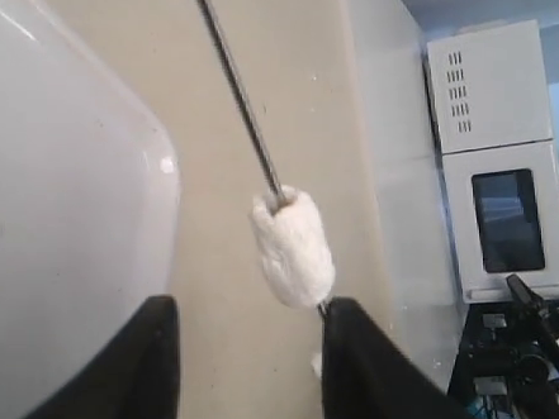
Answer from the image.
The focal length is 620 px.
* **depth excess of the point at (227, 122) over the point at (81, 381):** 332 mm
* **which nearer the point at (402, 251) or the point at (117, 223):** the point at (117, 223)
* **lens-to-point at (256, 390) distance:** 400 mm
